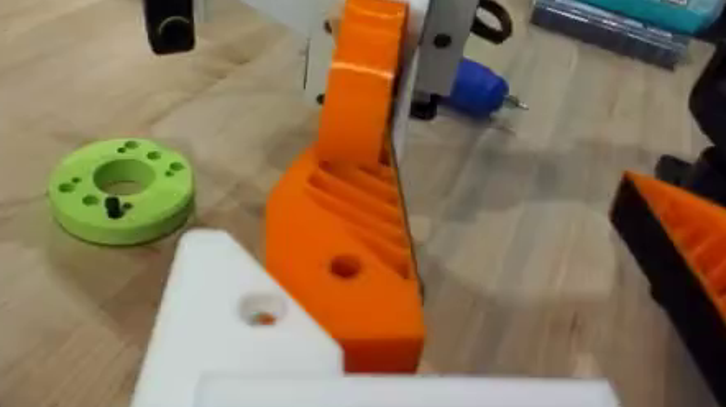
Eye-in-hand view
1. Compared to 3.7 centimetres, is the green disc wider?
Yes
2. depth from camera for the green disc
It's about 40.7 centimetres away.
